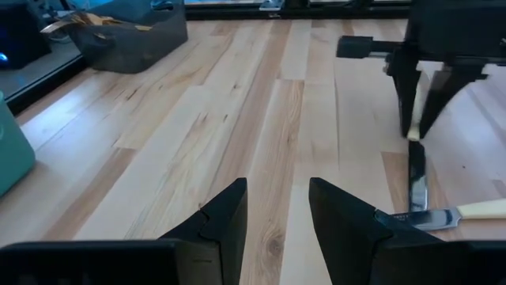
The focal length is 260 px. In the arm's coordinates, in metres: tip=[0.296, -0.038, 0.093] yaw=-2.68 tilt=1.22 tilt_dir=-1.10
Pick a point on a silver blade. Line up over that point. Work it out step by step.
Silver blade: pixel (432, 220)
Spot straight below the gripper: below the picture
Gap right in the picture ≈ 0.129 m
Gap up in the picture ≈ 0.045 m
Picture right, in the arm's axes = (cos(yaw), sin(yaw)) = (cos(-2.68), sin(-2.68)) = (-0.895, -0.445)
Picture up, in the arm's axes = (-sin(yaw), cos(yaw)) = (0.445, -0.895)
Move = gap right × picture right + gap up × picture up = 0.129 × (-0.895, -0.445) + 0.045 × (0.445, -0.895) = (-0.095, -0.098) m
Goal = tip + move = (0.296, -0.038) + (-0.095, -0.098) = (0.201, -0.136) m
Distance to move = √((-0.095)² + (-0.098)²) = 0.136 m
Lined up already (within 0.02 m)? 0.136 ≥ 0.02, so no
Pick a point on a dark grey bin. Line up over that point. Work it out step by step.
Dark grey bin: pixel (125, 52)
Spot straight below the gripper: below the picture
Gap right in the picture ≈ -0.225 m
Gap up in the picture ≈ 0.343 m
Picture right, in the arm's axes = (cos(yaw), sin(yaw)) = (cos(-2.68), sin(-2.68)) = (-0.895, -0.445)
Picture up, in the arm's axes = (-sin(yaw), cos(yaw)) = (0.445, -0.895)
Move = gap right × picture right + gap up × picture up = -0.225 × (-0.895, -0.445) + 0.343 × (0.445, -0.895) = (0.354, -0.207) m
Goal = tip + move = (0.296, -0.038) + (0.354, -0.207) = (0.650, -0.245) m
Distance to move = √(0.354² + (-0.207)²) = 0.410 m
Lined up already (within 0.02 m)? 0.410 ≥ 0.02, so no
